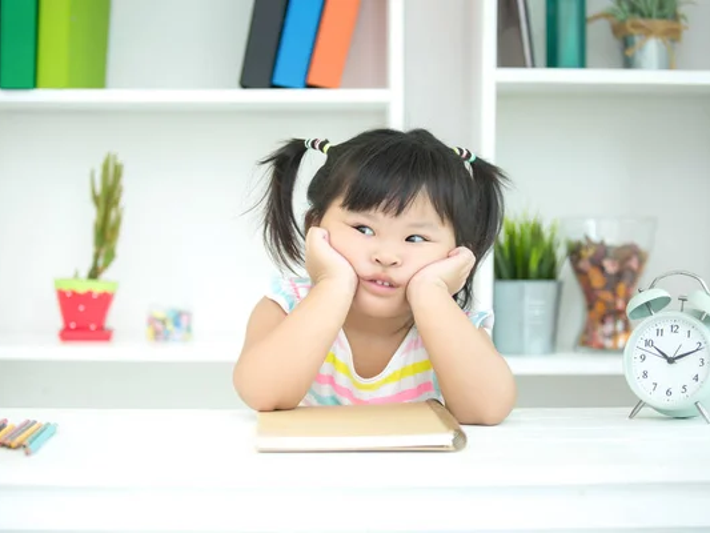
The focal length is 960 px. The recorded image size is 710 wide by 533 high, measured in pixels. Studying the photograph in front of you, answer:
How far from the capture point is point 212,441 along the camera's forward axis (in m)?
0.88

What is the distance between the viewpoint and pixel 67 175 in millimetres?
2260

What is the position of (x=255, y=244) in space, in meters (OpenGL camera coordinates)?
(-0.24, 0.05, -2.26)

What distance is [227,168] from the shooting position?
225 centimetres

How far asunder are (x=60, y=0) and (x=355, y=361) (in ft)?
3.50

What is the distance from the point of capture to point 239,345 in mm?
2040

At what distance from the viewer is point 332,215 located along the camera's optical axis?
1.21 m

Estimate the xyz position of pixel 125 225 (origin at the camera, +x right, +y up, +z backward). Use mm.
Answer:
(-540, 96, -2252)

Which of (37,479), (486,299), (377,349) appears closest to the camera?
(37,479)

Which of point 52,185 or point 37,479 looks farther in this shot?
point 52,185

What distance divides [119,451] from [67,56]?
132 centimetres

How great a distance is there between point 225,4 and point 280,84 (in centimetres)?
39

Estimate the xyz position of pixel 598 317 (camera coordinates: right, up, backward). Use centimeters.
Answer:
(51, -11, -201)

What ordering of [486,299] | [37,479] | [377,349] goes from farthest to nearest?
[486,299] > [377,349] > [37,479]

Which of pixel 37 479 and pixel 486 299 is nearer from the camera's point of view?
pixel 37 479

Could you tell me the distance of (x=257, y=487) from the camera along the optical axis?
0.75 metres

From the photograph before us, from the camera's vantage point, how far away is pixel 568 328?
2237 millimetres

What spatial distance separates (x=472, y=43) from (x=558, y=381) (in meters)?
0.81

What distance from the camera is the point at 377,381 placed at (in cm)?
135

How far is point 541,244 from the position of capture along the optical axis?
6.59 feet

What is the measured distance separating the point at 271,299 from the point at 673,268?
124 cm

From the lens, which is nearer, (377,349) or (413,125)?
(377,349)

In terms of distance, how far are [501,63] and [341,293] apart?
1.05m
